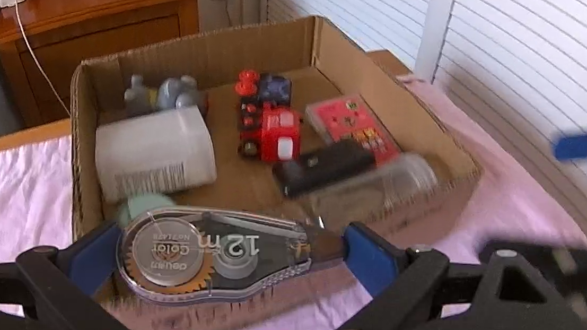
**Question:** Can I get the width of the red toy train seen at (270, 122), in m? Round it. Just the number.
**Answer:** 0.05

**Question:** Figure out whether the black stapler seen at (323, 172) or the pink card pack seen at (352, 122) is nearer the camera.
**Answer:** black stapler

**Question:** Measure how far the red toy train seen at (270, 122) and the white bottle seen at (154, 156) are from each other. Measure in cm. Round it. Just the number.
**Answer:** 9

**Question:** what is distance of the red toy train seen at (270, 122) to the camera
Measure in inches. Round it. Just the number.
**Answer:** 12

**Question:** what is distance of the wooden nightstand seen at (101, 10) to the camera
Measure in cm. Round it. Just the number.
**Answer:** 78

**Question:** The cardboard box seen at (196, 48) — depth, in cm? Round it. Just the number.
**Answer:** 37

